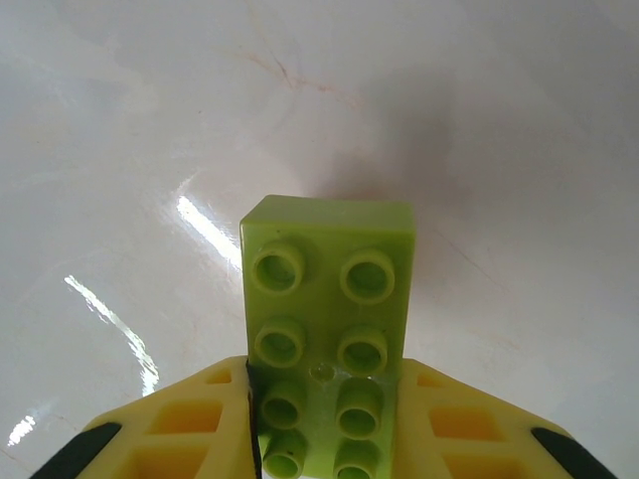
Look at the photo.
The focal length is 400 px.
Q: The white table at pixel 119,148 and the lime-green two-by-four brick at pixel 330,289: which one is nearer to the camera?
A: the lime-green two-by-four brick
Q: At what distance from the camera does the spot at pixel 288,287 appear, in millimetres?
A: 73 mm
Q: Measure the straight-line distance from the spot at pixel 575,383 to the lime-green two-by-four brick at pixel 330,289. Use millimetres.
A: 114 mm
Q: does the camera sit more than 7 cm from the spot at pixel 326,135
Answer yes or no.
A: yes
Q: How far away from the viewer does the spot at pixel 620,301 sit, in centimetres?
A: 12.4 cm
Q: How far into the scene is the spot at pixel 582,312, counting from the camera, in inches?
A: 5.0 in
